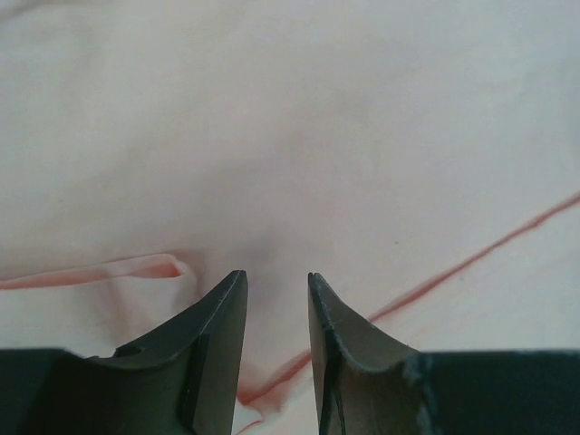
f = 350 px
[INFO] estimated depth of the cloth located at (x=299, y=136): 17 cm
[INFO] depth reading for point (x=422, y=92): 18 cm
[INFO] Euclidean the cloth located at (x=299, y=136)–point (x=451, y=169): 9 cm
